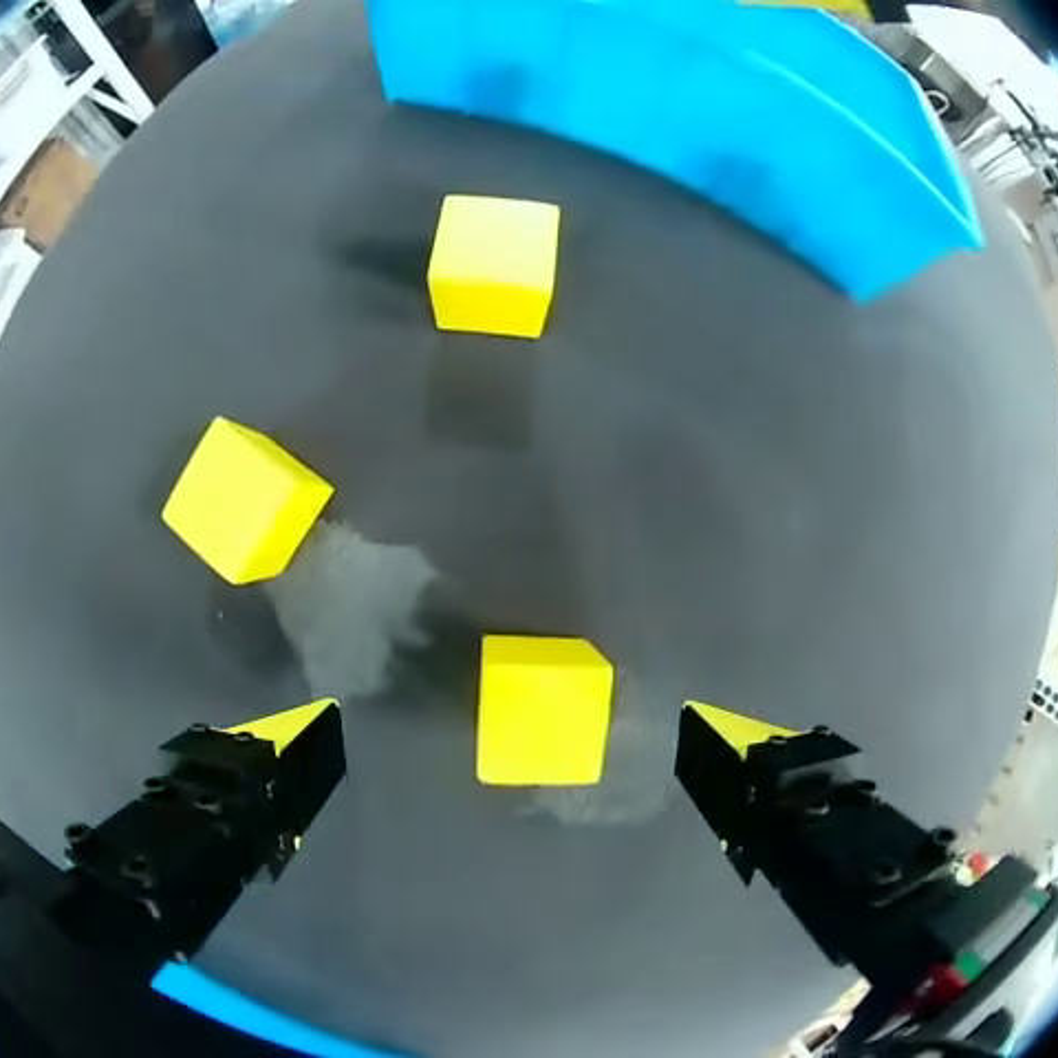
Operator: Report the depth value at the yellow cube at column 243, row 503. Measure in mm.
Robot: Relative to the camera, the yellow cube at column 243, row 503 sits at a depth of 96 millimeters.
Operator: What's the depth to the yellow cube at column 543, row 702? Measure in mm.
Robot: The distance between the lens and the yellow cube at column 543, row 702 is 99 millimeters.
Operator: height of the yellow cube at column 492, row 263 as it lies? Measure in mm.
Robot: The yellow cube at column 492, row 263 rises 30 millimeters from the work surface.
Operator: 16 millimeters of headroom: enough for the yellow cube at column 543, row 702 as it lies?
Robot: No.
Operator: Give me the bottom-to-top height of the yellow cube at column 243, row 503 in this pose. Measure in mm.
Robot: The yellow cube at column 243, row 503 rises 29 millimeters from the work surface.
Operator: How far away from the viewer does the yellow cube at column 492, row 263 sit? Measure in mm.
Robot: The distance between the lens and the yellow cube at column 492, row 263 is 100 millimeters.
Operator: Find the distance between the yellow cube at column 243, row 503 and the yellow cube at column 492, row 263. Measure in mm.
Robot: The 3D distance between the yellow cube at column 243, row 503 and the yellow cube at column 492, row 263 comes to 83 millimeters.
